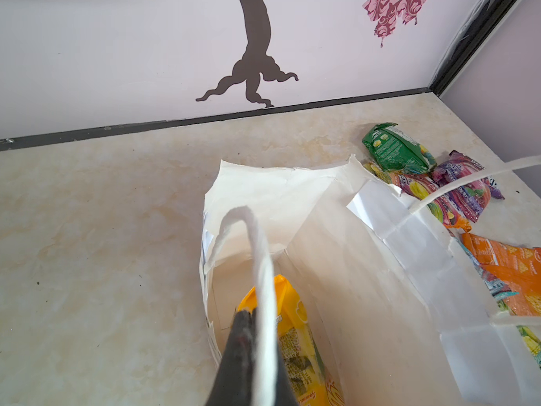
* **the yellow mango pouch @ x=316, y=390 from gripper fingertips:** 9 inches
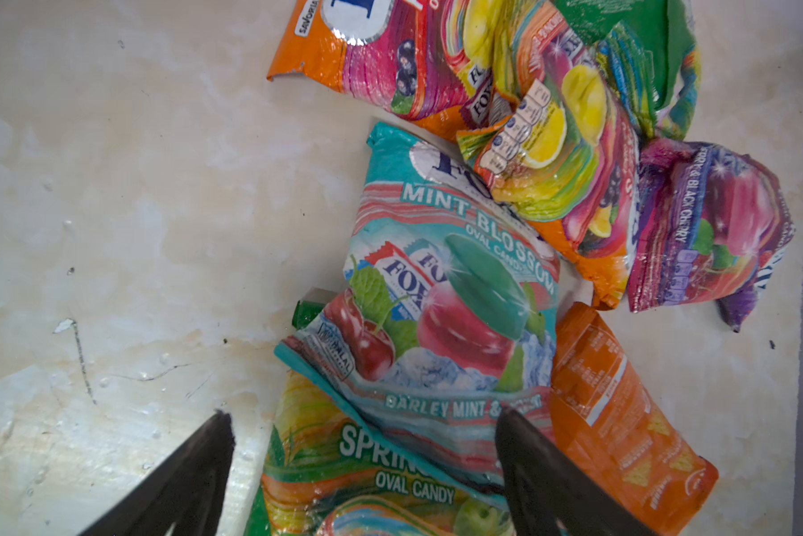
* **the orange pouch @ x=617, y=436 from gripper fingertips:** 7 inches
